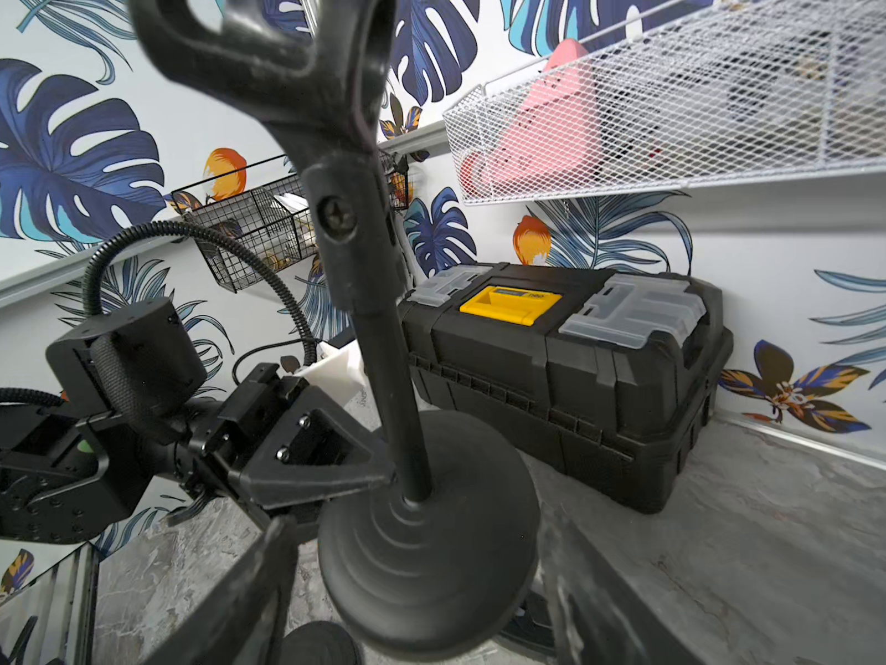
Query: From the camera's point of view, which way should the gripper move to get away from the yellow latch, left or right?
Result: left
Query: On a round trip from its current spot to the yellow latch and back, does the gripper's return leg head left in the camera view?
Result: yes
